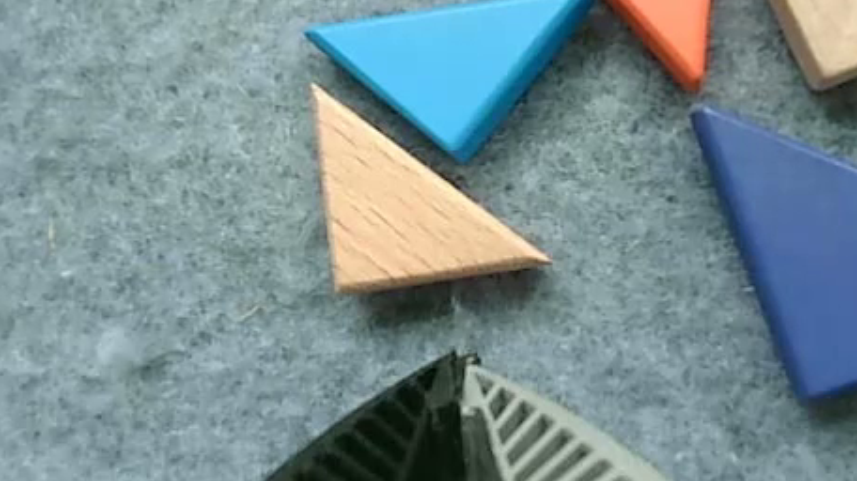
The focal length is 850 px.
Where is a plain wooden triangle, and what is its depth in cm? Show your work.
Pixel: (399, 207)
Opposite edges: (344, 290), (432, 171)
Apparent size = sqrt((432 - 344)**2 + (290 - 171)**2) = 148 px
Actual size ~ 2.3 cm
Depth = focal length * actual size / apparent size = 850 * 2.3 / 148 = 13.2 cm
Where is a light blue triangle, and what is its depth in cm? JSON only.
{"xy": [453, 59], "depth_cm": 13.4}
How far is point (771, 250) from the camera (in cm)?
12.4
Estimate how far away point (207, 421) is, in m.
0.145
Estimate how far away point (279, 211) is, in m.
0.147
